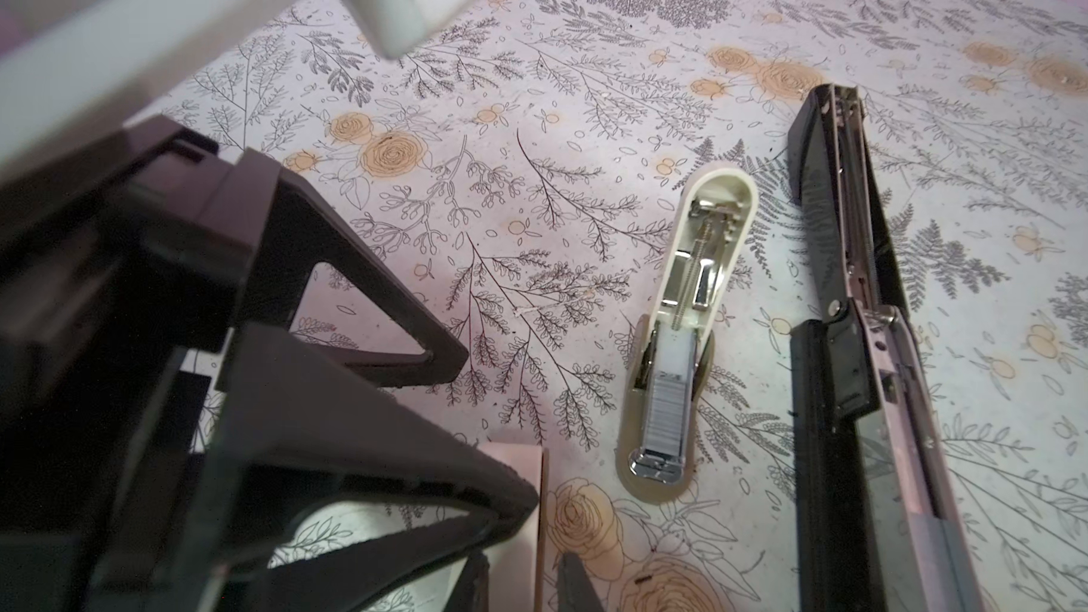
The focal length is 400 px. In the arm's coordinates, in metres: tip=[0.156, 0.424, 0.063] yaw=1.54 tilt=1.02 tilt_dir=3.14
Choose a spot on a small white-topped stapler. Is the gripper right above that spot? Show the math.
Small white-topped stapler: at (718, 197)
Where the gripper would land: (521, 582)
Gap right in the image ≈ 0.066 m
Gap up in the image ≈ 0.100 m
Image right, in the arm's axes = (cos(yaw), sin(yaw)) = (cos(1.54), sin(1.54)) = (0.031, 1.000)
Image up, in the arm's axes = (-sin(yaw), cos(yaw)) = (-1.000, 0.031)
Move = gap right × image right + gap up × image up = 0.066 × (0.031, 1.000) + 0.100 × (-1.000, 0.031) = (-0.098, 0.069) m
Goal = tip + move = (0.156, 0.424) + (-0.098, 0.069) = (0.058, 0.493) m
Length of the move = √((-0.098)² + 0.069²) = 0.120 m
Lined up (within 0.02 m)? 0.120 ≥ 0.02, so no
